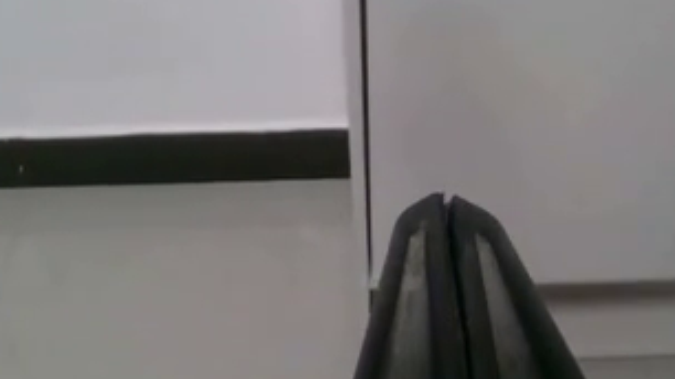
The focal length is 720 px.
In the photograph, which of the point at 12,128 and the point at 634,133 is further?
the point at 12,128

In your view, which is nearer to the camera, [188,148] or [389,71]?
[389,71]

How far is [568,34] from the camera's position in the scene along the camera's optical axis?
369mm

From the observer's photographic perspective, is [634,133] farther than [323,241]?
No

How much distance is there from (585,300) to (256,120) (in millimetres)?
352

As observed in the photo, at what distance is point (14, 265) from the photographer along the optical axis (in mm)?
689

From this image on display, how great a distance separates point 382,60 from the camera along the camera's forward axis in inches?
14.88

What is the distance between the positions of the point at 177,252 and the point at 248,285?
8.1 centimetres

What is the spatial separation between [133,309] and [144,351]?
46 mm

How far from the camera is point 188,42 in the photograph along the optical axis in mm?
650

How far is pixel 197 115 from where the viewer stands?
701 millimetres

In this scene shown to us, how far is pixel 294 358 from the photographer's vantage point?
24.05 inches

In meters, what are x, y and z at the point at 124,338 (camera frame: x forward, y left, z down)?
(0.632, 0.189, 0.133)

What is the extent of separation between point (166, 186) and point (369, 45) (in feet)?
1.394

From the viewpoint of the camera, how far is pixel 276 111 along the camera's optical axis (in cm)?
69.7

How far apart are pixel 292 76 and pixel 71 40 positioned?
0.194 meters

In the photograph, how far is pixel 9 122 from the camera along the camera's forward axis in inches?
27.72

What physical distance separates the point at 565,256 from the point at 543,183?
7.9 cm

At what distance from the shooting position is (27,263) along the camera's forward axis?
690mm

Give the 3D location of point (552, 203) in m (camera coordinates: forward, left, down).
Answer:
(0.456, -0.140, 0.010)

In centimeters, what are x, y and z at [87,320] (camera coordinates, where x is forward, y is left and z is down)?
(64.6, 22.6, 11.9)
